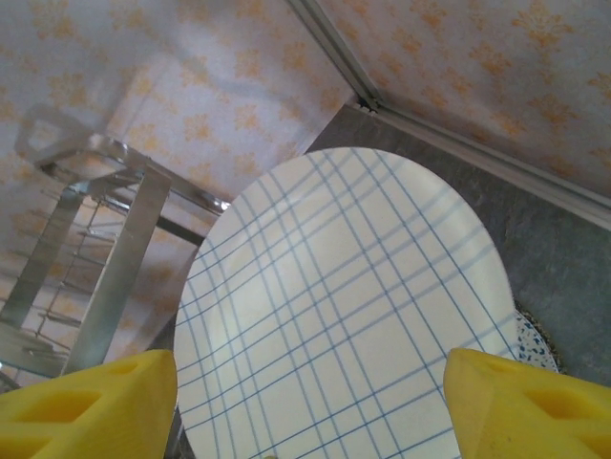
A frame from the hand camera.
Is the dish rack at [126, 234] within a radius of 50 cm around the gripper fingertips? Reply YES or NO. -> YES
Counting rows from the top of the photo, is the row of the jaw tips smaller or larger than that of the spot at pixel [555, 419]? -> The row number is smaller for the jaw tips.
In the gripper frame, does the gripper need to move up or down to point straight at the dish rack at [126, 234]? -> Shift down.
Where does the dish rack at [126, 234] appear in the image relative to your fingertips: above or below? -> In the image, the dish rack at [126, 234] is above the fingertips.
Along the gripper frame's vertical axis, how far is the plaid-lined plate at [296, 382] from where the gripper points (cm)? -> It's 13.1 cm down in the gripper's frame.
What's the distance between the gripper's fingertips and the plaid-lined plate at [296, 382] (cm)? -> It's 17.2 cm.
